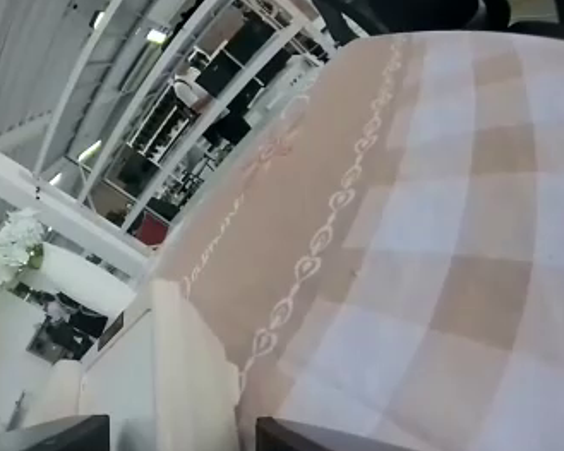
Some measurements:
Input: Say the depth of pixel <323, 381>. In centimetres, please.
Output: 10.2 centimetres.
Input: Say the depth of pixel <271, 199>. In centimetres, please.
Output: 25.0 centimetres.
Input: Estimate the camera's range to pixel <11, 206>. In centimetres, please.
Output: 296.8 centimetres.
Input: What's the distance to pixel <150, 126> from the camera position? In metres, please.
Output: 5.961 metres.
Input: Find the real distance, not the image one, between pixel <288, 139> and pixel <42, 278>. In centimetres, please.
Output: 41.3 centimetres.
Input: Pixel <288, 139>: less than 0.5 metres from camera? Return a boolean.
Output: True
